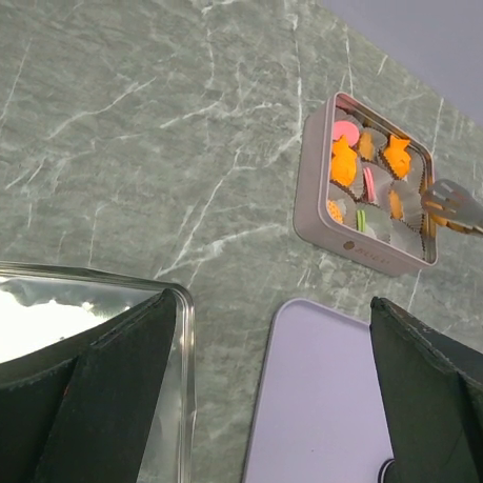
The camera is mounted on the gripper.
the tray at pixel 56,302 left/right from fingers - 0.170 metres to the left
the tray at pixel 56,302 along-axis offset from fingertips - 0.085 metres
